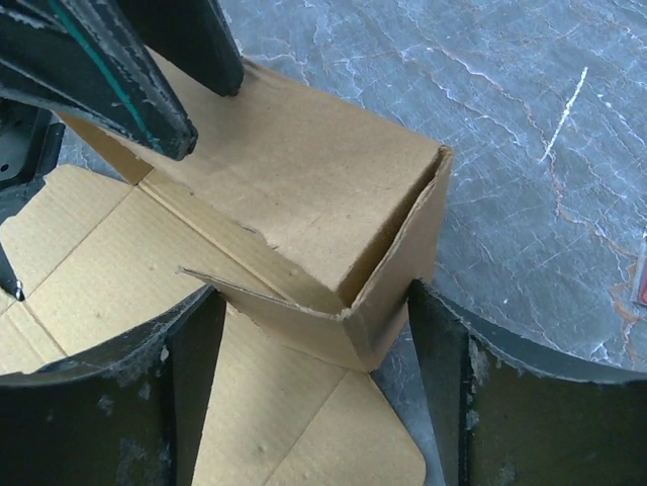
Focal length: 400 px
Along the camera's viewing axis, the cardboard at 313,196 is 11 centimetres out.
